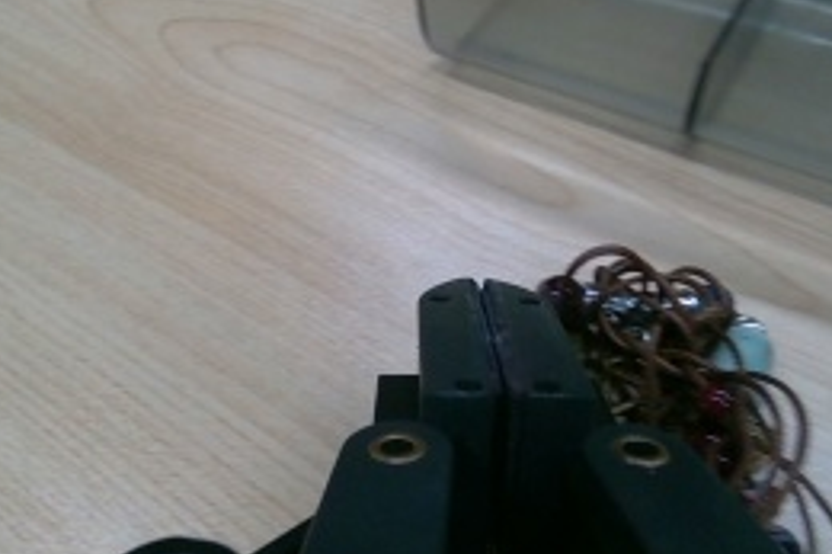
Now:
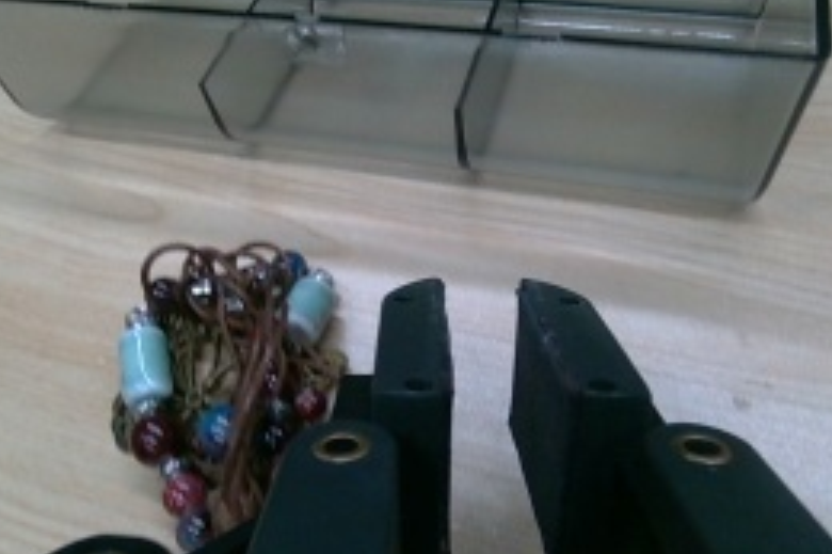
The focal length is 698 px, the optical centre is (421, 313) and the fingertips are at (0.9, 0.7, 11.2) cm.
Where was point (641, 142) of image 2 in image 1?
out of view
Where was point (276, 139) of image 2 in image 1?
[732, 142]
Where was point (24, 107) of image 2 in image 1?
[426, 34]
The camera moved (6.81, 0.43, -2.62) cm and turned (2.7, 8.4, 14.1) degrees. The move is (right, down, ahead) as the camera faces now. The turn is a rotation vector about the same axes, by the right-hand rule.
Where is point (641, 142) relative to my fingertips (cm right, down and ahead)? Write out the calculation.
Match in image 1: out of view, so can't triangulate
Estimated depth: about 13.6 cm
Right of the camera = (x - centre x) * depth / focal length = (641 - 421) * 13.6 / 698 = 4.3 cm
Down from the camera = (y - centre y) * depth / focal length = (142 - 313) * 13.6 / 698 = -3.3 cm
Offset = (right, down, depth) - fingertips = (4.3, -3.3, 13.6) - (0.9, 0.7, 11.2) = (3.4, -4.0, 2.4) cm
Between the fingers? no
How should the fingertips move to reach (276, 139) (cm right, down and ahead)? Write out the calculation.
Match in image 1: (732, 142)
Lens distortion: small
With the camera's turn undone = (732, 142) rotated by (-2.7, -8.4, -14.1) degrees = (571, 129)
Disparity in x = 571 - 276 = 295 px
Pixels from centre = 571 - 421 = 150 px
Depth = (focal length * move right - pixels from centre * move ahead) / disparity = (698 * 6.81 - 150 * (-2.62)) / 295 = (4753.38 - (-393)) / 295 = 5146.38 / 295 = 17.4 cm
Right of the camera = (x - centre x) * depth / focal length = (276 - 421) * 17.4 / 698 = -3.6 cm
Down from the camera = (y - centre y) * depth / focal length = (139 - 313) * 17.4 / 698 = -4.3 cm
Offset = (right, down, depth) - fingertips = (-3.6, -4.3, 17.4) - (0.9, 0.7, 11.2) = (-4.5, -5.0, 6.2) cm
Between the fingers? no
